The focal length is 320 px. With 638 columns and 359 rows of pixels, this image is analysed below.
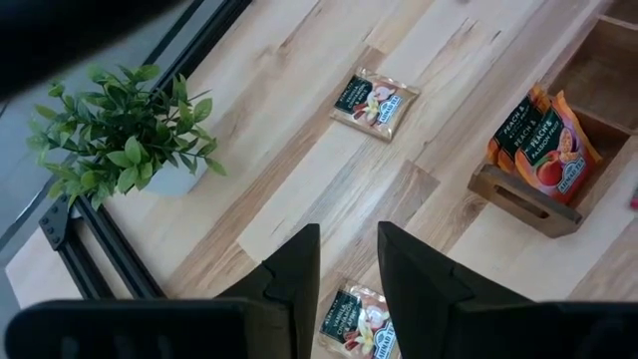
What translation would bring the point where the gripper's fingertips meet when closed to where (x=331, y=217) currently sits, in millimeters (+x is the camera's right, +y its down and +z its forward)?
(1, 17, 221)

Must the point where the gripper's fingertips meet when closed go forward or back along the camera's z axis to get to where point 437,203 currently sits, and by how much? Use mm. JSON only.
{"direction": "forward", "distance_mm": 191}

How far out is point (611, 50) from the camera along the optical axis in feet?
0.880

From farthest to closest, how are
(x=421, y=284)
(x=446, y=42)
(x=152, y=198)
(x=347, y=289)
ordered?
(x=152, y=198), (x=446, y=42), (x=347, y=289), (x=421, y=284)

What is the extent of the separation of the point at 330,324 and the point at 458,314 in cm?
27.0

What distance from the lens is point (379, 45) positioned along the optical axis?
0.364 meters

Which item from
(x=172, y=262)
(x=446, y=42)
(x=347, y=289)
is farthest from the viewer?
(x=172, y=262)

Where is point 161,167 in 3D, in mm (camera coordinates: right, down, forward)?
(-158, -15, 319)

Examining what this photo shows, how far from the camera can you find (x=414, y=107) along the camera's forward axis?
332mm

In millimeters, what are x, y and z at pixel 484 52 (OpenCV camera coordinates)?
(165, -131, 322)

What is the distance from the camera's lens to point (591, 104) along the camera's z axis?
0.898ft

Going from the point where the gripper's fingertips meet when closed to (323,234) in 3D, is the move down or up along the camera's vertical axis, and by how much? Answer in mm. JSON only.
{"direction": "down", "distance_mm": 34}

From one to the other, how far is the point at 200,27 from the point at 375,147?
300 millimetres

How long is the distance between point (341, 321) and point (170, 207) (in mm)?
250

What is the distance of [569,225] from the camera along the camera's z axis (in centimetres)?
21.6

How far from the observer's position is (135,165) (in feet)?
0.944

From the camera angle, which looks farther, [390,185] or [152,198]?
[152,198]

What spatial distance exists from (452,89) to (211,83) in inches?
11.85

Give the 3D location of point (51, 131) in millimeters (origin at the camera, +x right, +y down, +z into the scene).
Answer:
(-237, -45, 281)

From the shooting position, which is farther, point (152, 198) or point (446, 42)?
point (152, 198)

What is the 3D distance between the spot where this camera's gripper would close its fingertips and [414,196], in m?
0.215

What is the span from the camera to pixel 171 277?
1.233ft

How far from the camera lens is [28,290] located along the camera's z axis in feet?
1.453

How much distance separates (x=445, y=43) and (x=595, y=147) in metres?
0.170

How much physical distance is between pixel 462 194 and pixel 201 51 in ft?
1.240

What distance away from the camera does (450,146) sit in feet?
1.017
